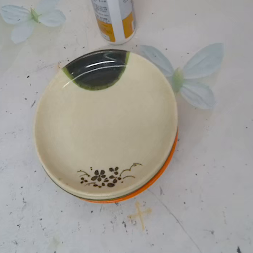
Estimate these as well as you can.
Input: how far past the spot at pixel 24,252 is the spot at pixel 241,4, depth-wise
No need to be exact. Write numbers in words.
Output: Eighty millimetres
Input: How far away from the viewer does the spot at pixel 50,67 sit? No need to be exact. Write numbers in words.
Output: Three hundred thirty millimetres
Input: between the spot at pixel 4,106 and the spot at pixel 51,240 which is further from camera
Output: The spot at pixel 4,106
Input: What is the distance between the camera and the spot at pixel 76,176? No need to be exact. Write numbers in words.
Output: Two hundred thirty-seven millimetres
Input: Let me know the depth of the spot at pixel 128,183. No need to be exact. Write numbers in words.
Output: Two hundred twenty-four millimetres
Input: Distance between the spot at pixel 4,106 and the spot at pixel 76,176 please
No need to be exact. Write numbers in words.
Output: One hundred fifty-seven millimetres
